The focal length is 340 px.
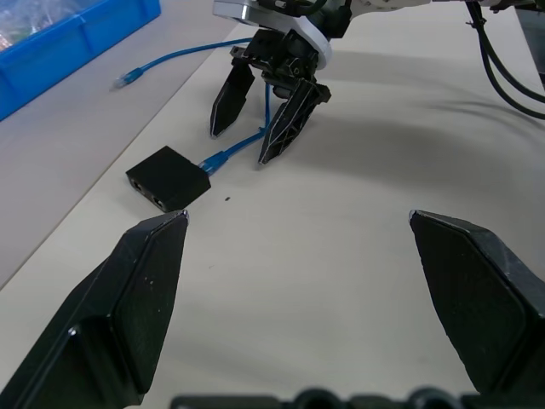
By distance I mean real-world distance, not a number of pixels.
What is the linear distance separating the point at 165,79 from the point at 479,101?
13.88 inches

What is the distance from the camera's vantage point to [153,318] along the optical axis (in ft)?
0.237

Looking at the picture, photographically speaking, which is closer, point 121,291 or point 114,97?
point 121,291

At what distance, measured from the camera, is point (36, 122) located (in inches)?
14.52

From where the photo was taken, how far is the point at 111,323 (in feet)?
0.190

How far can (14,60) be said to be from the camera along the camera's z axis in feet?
1.151

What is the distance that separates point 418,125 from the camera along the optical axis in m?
0.319

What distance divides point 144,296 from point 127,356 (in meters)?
0.011

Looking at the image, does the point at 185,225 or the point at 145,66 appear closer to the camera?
the point at 185,225

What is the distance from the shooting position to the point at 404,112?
333 mm

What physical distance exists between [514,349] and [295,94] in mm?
243

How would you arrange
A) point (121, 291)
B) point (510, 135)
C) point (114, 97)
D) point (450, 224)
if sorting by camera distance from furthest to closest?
point (114, 97)
point (510, 135)
point (450, 224)
point (121, 291)

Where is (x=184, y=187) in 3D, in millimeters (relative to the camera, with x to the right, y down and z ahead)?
(-71, -15, 268)

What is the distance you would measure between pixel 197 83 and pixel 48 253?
24.7 centimetres

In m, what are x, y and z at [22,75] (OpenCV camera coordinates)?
(-0.279, -0.145, 0.366)

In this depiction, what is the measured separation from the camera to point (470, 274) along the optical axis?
7.4cm

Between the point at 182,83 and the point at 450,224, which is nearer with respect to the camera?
the point at 450,224

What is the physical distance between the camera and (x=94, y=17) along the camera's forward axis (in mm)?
425

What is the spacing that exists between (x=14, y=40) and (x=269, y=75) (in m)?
0.339

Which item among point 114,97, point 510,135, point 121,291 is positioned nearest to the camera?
point 121,291

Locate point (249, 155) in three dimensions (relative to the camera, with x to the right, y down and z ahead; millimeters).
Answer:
(-22, -46, 307)

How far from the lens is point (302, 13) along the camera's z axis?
9.91 inches

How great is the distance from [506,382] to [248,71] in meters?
0.309
